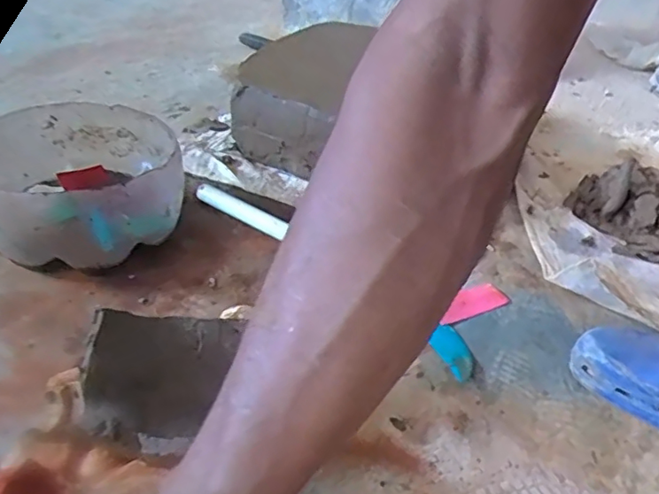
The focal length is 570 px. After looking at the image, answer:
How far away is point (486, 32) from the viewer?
21.9cm

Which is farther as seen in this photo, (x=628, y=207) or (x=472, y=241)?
(x=628, y=207)

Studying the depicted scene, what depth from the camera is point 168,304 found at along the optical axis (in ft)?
2.23

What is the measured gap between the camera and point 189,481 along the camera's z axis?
246 mm

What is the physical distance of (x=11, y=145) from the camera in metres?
0.79

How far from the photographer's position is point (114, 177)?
33.96 inches

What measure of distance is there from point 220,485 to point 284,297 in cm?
8.0

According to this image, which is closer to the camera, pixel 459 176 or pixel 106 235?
pixel 459 176

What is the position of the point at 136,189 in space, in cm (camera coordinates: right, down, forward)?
(-21.9, -6.6, 65.9)

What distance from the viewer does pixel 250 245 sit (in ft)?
2.60

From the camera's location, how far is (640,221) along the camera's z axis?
0.84 m

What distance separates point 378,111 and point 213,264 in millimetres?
559

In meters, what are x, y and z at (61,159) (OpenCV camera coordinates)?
(-0.395, -0.129, 0.860)

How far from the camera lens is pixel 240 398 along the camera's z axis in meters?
0.24

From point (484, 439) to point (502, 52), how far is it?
0.45 meters

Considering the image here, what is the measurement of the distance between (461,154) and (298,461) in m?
0.14

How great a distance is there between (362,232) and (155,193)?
1.686 ft

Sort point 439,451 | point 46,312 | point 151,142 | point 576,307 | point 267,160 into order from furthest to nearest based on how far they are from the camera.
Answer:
point 267,160 > point 151,142 > point 576,307 > point 46,312 > point 439,451

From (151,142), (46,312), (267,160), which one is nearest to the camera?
(46,312)

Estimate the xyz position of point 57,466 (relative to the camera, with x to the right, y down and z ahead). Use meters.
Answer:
(-0.211, 0.171, 0.452)

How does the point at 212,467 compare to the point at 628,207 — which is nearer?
the point at 212,467

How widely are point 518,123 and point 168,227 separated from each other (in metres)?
0.59

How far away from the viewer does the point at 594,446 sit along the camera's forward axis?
0.57 m
